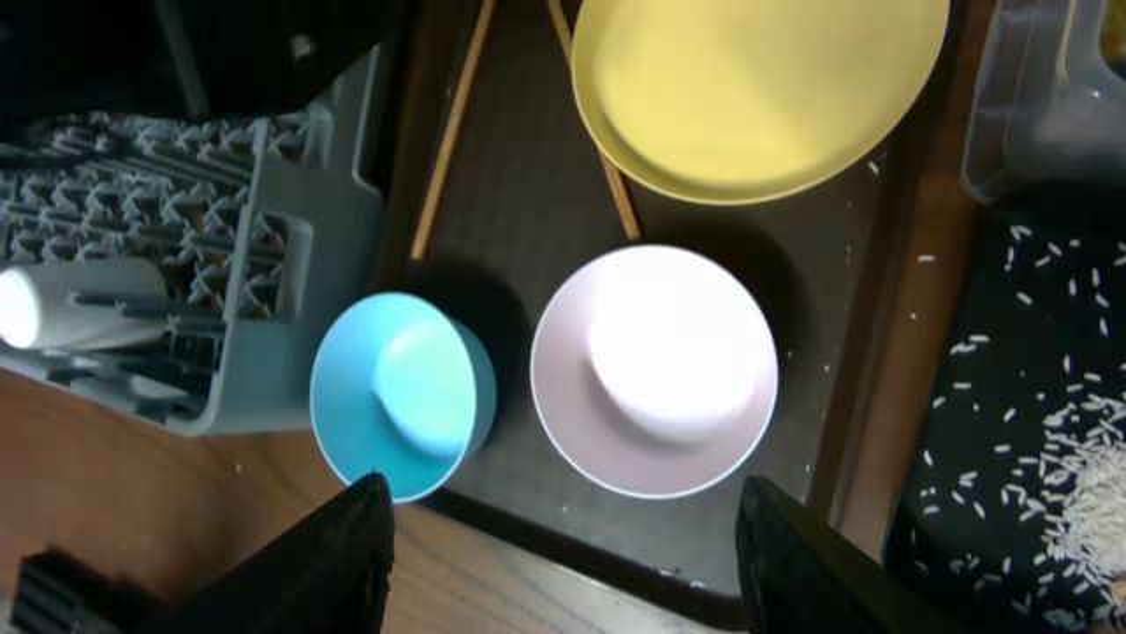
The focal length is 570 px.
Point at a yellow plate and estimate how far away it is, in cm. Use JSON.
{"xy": [741, 94], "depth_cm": 30.8}
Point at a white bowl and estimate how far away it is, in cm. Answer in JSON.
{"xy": [655, 360], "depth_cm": 31.0}
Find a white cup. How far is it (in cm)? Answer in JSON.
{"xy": [44, 323], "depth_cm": 38.4}
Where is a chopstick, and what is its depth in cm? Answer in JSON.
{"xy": [620, 192], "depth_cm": 33.2}
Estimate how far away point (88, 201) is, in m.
0.500
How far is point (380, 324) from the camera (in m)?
0.359
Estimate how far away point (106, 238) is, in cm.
49.5
